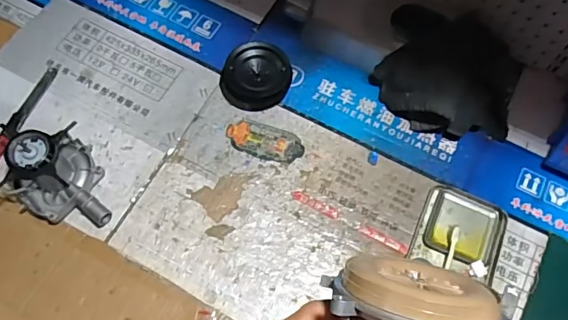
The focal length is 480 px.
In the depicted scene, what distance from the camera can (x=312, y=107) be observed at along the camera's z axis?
78.9cm

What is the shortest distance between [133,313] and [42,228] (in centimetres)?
20.5

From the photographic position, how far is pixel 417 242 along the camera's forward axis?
69.1 cm

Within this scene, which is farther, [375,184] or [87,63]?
[87,63]

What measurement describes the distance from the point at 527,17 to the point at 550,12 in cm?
3.3

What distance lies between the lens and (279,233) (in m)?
0.70

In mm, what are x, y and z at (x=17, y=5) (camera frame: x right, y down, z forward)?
(-507, -294, 923)

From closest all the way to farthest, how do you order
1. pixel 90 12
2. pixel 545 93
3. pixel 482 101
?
pixel 482 101 → pixel 545 93 → pixel 90 12

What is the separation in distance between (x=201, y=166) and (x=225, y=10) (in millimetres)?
309

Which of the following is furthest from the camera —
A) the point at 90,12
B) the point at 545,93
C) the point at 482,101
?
the point at 90,12

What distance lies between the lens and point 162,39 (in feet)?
2.81

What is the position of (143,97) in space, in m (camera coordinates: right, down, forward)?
(-0.237, -0.105, 0.810)

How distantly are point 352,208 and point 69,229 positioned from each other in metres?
0.43

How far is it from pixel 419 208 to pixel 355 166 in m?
0.12

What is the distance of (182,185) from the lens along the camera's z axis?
73.7 cm

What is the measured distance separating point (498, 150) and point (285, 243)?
374 millimetres

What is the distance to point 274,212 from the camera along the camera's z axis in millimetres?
715

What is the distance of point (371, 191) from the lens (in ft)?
2.40

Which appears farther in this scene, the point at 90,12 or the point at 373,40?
the point at 90,12

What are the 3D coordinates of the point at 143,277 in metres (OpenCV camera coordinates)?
(-0.201, 0.169, 0.677)

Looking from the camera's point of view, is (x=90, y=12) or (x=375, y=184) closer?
(x=375, y=184)

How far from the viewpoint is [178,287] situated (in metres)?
0.67

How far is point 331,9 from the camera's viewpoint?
77.0 centimetres
